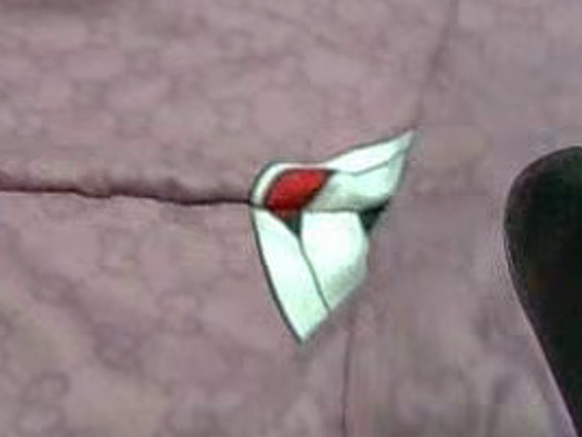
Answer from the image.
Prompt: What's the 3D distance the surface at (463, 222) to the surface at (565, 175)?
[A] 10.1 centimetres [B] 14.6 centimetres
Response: A

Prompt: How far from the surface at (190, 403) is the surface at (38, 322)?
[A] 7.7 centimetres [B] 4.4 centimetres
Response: B

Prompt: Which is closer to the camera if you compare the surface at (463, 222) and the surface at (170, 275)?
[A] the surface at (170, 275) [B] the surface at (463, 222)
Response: B

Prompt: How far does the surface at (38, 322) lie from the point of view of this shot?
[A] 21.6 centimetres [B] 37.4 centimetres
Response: A

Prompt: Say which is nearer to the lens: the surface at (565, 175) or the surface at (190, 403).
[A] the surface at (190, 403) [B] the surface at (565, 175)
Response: B

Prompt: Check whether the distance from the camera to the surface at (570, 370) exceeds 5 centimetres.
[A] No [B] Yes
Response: B

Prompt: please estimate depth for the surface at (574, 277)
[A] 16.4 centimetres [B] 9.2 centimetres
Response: B

